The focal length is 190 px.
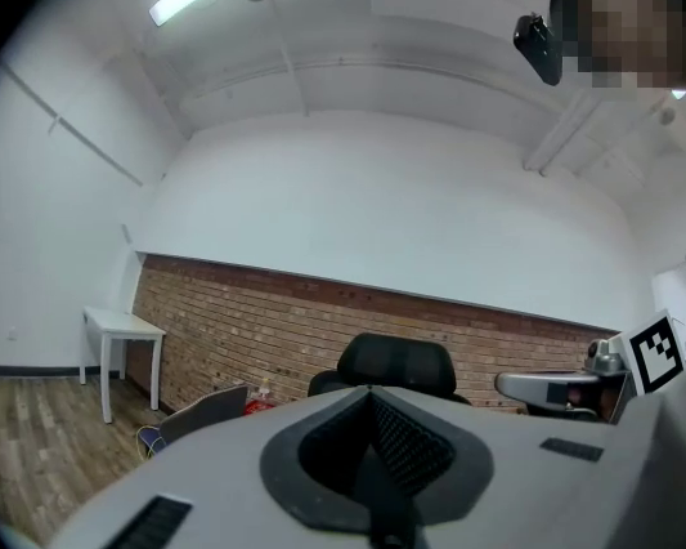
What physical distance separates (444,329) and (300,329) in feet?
3.031

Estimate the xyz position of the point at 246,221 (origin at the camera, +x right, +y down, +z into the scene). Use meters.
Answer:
(-0.705, -0.395, 1.355)

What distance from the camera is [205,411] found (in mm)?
524

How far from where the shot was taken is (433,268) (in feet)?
3.521

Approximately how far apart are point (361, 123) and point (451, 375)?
1944 mm

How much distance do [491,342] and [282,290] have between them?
144.9cm

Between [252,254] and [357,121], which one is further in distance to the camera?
[357,121]

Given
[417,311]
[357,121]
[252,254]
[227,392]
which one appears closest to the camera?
[227,392]

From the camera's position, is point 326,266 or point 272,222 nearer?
point 326,266

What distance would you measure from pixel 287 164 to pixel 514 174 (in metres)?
1.862

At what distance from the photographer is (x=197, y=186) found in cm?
158.0

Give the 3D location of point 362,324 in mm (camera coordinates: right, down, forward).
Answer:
(117, 307, 1165)

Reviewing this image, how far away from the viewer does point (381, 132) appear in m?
1.435

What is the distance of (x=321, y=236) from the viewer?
1.228m

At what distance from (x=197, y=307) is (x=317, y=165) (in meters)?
1.438

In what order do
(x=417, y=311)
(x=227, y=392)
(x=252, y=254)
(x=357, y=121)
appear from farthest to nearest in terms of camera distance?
(x=357, y=121) > (x=252, y=254) > (x=417, y=311) > (x=227, y=392)

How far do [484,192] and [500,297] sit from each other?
0.781m

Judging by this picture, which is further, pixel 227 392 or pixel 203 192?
pixel 203 192

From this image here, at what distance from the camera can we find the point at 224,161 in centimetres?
160.7

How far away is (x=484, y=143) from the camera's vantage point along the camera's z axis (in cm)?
129.7

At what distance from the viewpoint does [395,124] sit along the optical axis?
1.451 metres

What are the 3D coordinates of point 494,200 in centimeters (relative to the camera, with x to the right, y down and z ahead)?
(108.9, -57.5, 113.7)

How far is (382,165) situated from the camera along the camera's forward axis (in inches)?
52.10
